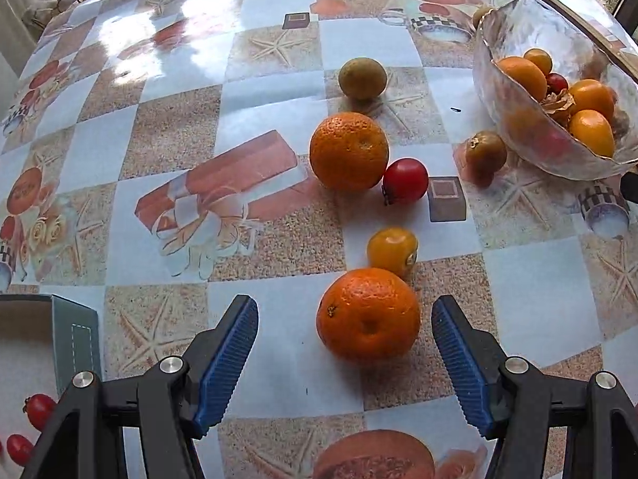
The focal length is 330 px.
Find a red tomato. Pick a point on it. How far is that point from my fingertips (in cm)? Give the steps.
Where the fingertips would meet: pixel (343, 300), depth ~ 13.1 cm
Red tomato: pixel (405, 181), depth ~ 14.2 cm
Ahead = object depth - fingertip depth = 14.2 - 13.1 = 1.1 cm
Right of the fingertips ~ 2.7 cm
Down from the fingertips ~ -5.0 cm
Straight-line distance = sqrt(ahead**2 + right**2 + down**2) = sqrt(1.1**2 + 2.7**2 + (-5.0)**2) = 5.8 cm
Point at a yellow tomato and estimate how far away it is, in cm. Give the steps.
Location: (392, 252)
Edges: (368, 241), (416, 258)
Size in the image = sqrt((416 - 368)**2 + (258 - 241)**2) = 51 px
True size ~ 2.1 cm
Distance = focal length * true size / size in the image = 330 * 2.1 / 51 = 13.6 cm
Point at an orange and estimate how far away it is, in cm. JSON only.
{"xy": [367, 314], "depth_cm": 10.5}
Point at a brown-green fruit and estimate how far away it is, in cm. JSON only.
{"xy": [362, 78], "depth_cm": 16.5}
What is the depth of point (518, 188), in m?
0.160
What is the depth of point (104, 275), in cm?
13.9
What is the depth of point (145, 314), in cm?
13.3
